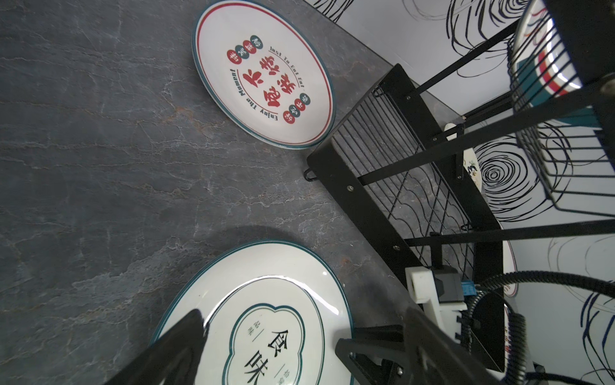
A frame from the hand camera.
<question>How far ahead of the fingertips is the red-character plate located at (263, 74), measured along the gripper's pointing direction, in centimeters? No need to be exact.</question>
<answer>27 cm.</answer>
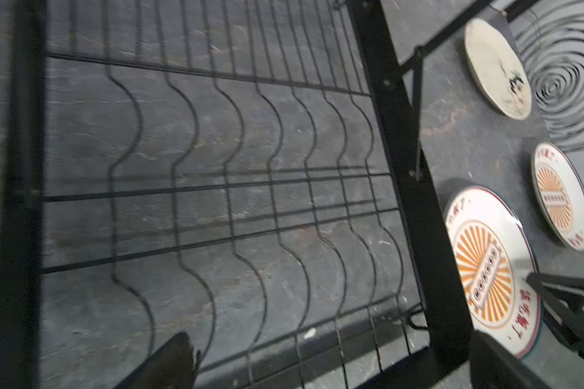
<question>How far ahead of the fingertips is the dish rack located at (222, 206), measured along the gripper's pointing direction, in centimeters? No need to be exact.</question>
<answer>14 cm.</answer>
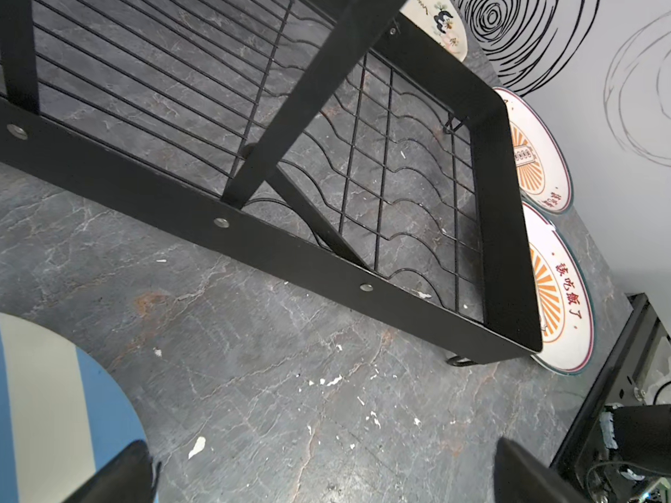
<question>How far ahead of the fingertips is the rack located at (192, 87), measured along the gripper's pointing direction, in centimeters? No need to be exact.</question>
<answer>23 cm.</answer>
